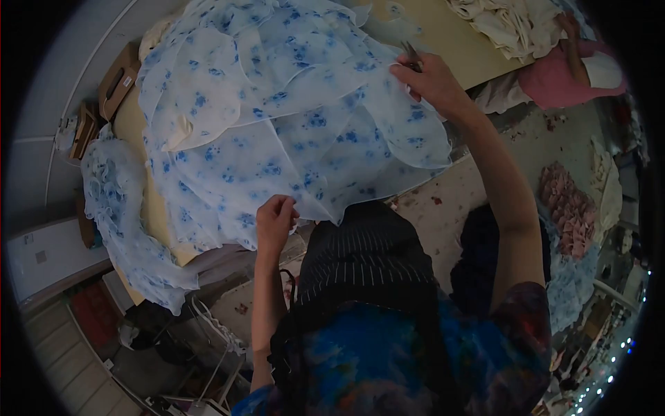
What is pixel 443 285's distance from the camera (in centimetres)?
139.8

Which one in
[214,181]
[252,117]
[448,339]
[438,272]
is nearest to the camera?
[448,339]

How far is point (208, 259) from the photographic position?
31.52 inches

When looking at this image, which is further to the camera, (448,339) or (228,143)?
(228,143)

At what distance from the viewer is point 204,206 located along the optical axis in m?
0.498

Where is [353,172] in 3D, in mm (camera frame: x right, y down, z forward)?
(62, -116, 557)

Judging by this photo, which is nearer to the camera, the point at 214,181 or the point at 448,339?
the point at 448,339

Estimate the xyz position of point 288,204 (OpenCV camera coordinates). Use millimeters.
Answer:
(-81, -24, 411)

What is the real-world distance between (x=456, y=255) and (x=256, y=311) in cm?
142.1

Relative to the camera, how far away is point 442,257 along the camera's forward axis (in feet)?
4.375

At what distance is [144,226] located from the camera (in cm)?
61.1

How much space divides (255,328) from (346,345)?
251 millimetres

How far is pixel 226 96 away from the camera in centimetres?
33.3

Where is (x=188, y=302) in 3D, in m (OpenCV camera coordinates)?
(-1.242, 0.753, 1.446)

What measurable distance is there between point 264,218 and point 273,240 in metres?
0.044

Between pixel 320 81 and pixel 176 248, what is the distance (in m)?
0.721

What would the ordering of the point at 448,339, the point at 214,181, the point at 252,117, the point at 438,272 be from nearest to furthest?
the point at 448,339 < the point at 252,117 < the point at 214,181 < the point at 438,272

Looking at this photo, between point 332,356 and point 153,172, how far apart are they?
64.7 cm

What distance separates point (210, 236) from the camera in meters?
0.548

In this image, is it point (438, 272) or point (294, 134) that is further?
point (438, 272)

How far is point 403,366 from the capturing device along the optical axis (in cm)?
15.7

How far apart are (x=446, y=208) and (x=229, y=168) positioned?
4.273 ft

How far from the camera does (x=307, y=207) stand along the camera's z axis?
21.26 inches
